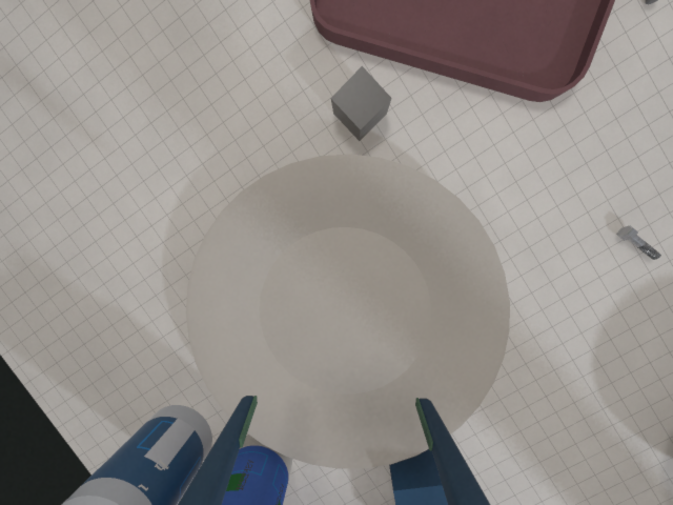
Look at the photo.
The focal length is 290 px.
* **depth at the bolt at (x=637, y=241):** 209 millimeters.
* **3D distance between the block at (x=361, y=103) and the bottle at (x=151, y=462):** 276 millimeters.
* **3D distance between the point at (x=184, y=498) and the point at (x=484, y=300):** 199 millimeters.
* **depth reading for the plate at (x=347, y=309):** 230 millimeters.
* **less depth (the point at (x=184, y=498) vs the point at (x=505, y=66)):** The point at (x=184, y=498).
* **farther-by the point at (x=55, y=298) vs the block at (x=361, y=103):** 57 millimeters.
